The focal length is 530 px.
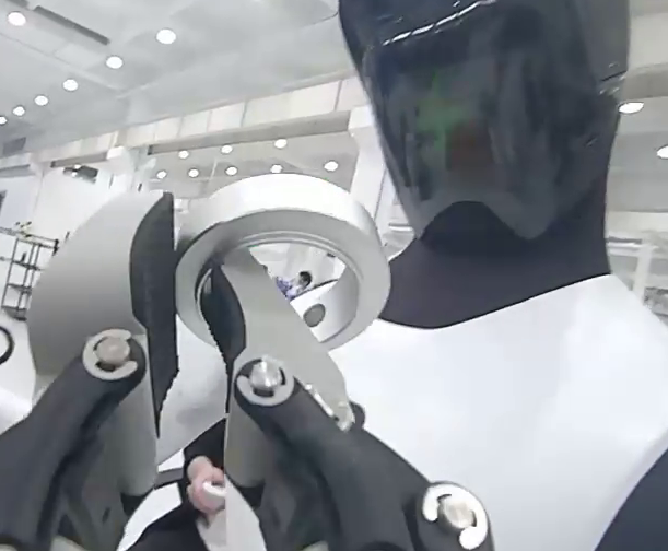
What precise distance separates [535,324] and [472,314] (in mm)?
34

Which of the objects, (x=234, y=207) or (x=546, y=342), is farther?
(x=546, y=342)

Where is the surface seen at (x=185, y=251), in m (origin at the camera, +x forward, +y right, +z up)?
(0.118, -0.034, 0.005)

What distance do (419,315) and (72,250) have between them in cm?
29.6

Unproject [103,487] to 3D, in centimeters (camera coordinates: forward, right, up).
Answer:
(7.9, -3.6, -3.5)

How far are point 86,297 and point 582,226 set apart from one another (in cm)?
37.2

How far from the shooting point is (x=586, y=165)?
0.380 m

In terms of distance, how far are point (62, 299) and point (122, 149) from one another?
8.466 m

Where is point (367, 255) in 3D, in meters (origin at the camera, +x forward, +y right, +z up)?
(0.134, 0.008, 0.005)

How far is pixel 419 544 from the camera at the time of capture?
0.078 metres

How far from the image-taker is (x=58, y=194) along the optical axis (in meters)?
6.883

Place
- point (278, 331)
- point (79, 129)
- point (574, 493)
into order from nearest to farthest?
point (278, 331)
point (574, 493)
point (79, 129)

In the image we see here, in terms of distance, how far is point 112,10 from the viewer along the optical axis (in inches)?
245.44

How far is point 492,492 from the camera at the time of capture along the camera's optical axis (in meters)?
0.282

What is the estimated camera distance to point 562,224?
1.290 ft

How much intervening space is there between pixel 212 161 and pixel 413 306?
846.0 centimetres

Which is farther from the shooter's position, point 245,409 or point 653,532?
point 653,532

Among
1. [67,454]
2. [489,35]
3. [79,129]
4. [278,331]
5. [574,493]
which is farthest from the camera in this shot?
[79,129]

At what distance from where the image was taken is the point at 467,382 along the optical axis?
31.7 cm

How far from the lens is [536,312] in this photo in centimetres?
35.4

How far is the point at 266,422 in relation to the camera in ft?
0.281

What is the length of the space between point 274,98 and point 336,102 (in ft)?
3.331
